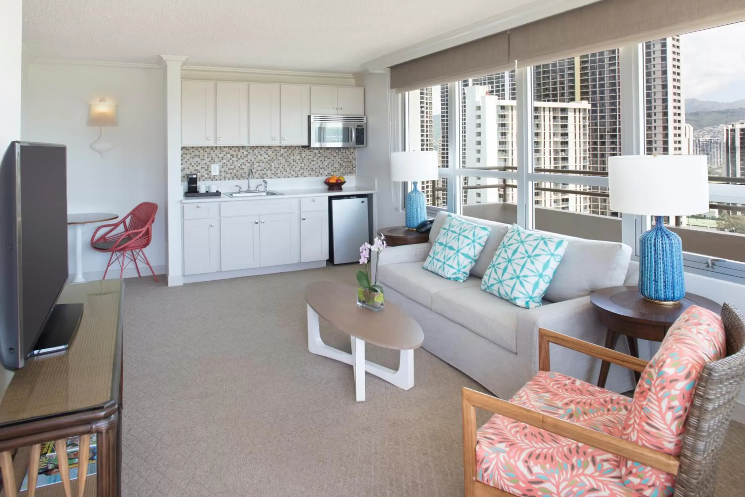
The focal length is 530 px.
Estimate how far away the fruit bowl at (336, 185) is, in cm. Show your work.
Opposite edges: (324, 182), (345, 183)
Actual size ≈ 26.9 cm
Apparent size = √((345 − 324)² + (183 − 182)²) = 21 px
Depth = focal length × actual size ÷ apparent size = 530 × 26.9 ÷ 21 = 678.9 cm
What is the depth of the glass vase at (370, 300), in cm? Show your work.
Opposite edges: (356, 298), (384, 298)
Actual size ≈ 16.7 cm
Apparent size = 384 − 356 = 28 px
Depth = focal length × actual size ÷ apparent size = 530 × 16.7 ÷ 28 = 316.1 cm
